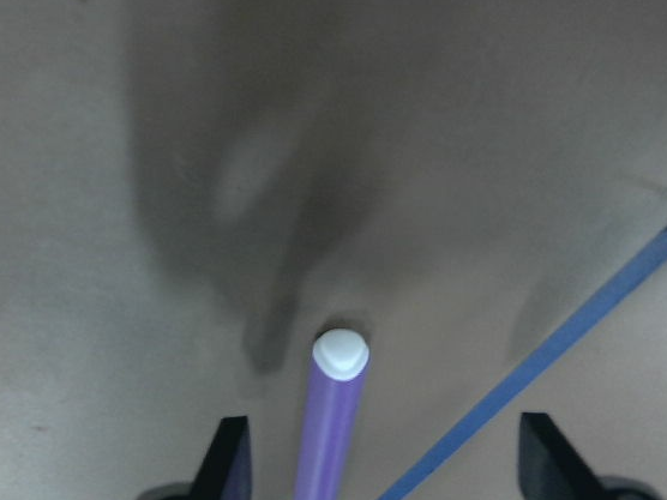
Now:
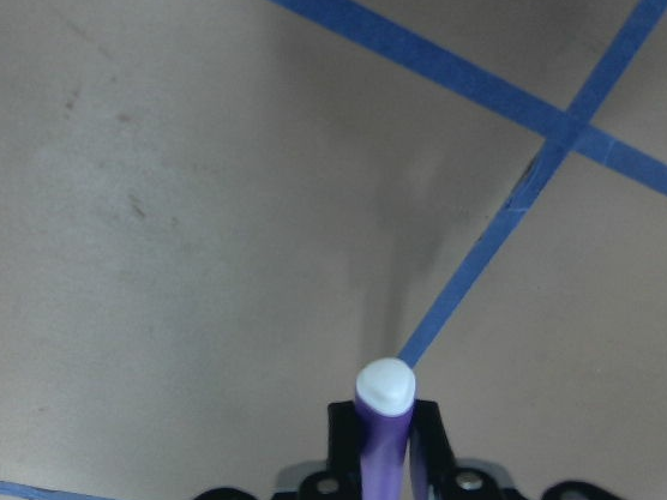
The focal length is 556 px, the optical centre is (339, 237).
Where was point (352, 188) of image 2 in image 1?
[506, 154]
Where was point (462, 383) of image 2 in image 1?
[581, 402]
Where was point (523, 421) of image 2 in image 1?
[638, 443]
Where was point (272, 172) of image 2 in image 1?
[395, 124]
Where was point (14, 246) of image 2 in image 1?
out of view
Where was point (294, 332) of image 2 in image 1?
[384, 343]
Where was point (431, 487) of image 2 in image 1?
on the gripper
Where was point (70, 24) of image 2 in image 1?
out of view
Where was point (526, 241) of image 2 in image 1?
out of view
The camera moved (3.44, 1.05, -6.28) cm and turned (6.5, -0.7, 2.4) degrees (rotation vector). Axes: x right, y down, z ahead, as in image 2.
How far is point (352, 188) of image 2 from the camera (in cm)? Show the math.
In image 1: (506, 154)
Lens distortion: small
With the camera's turn undone = (506, 154) rotated by (-6.5, 0.7, -2.4) degrees = (509, 210)
Parallax in x = 509 - 352 = 157 px
Pixels from centre = 509 - 339 = 170 px
Depth = (focal length × move right - pixels from centre × move ahead) / parallax = (556 × 3.44 - 170 × (-6.28)) / 157 = (1912.64 - (-1067.6)) / 157 = 2980.24 / 157 = 19.0 cm
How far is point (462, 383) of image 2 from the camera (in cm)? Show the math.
In image 1: (581, 402)
Lens distortion: small
With the camera's turn undone = (581, 402) rotated by (-6.5, 0.7, -2.4) degrees = (608, 463)
Parallax in x = 608 - 462 = 146 px
Pixels from centre = 608 - 339 = 269 px
Depth = (focal length × move right - pixels from centre × move ahead) / parallax = (556 × 3.44 - 269 × (-6.28)) / 146 = (1912.64 - (-1689.32)) / 146 = 3601.96 / 146 = 24.7 cm
